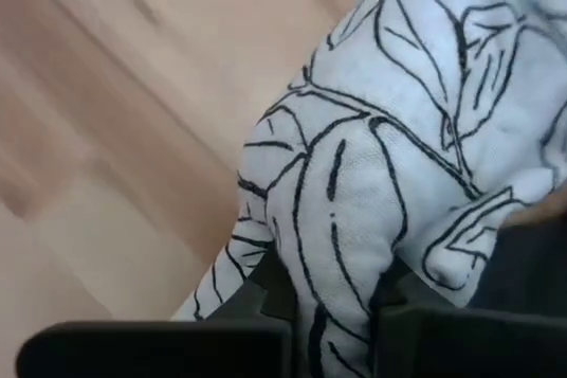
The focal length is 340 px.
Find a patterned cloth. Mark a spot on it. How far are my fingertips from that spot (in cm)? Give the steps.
Where the fingertips would meet: pixel (306, 250), depth ≈ 10.9 cm
Patterned cloth: pixel (337, 264), depth ≈ 7.1 cm
Ahead = object depth - fingertip depth = 7.1 - 10.9 = -3.8 cm
Right of the fingertips ≈ 0.3 cm
Down from the fingertips ≈ -0.4 cm
Total distance = sqrt(ahead^2 + right^2 + down^2) = sqrt((-3.8)^2 + 0.3^2 + (-0.4)^2) = 3.8 cm
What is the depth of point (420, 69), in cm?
7.5
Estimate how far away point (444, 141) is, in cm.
7.6
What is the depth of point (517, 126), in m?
0.08
